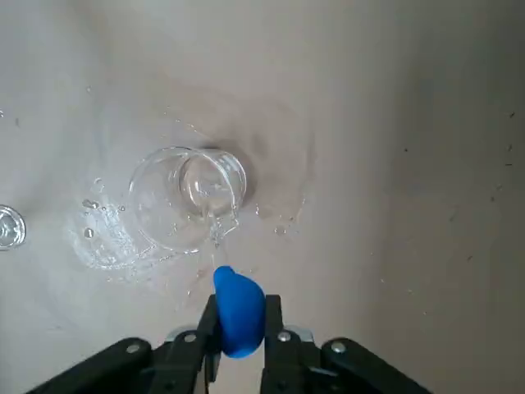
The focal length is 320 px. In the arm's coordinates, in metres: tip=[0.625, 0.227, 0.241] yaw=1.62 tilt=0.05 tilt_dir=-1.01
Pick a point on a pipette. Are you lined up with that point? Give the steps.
Pipette: pixel (239, 312)
Spot straight below the gripper: (246, 309)
Gap right in the picture ≈ 0.000 m
Gap up in the picture ≈ 0.011 m
Picture right, in the arm's axes = (cos(yaw), sin(yaw)) = (cos(1.62), sin(1.62)) = (-0.049, 0.999)
Picture up, in the arm's axes = (-sin(yaw), cos(yaw)) = (-0.999, -0.049)
Move = gap right × picture right + gap up × picture up = 0.000 × (-0.049, 0.999) + 0.011 × (-0.999, -0.049) = (-0.011, -0.001) m
Goal = tip + move = (0.625, 0.227) + (-0.011, -0.001) = (0.614, 0.226) m
Length of the move = √((-0.011)² + (-0.001)²) = 0.011 m
Lined up (within 0.02 m)? 0.011 < 0.02, so yes
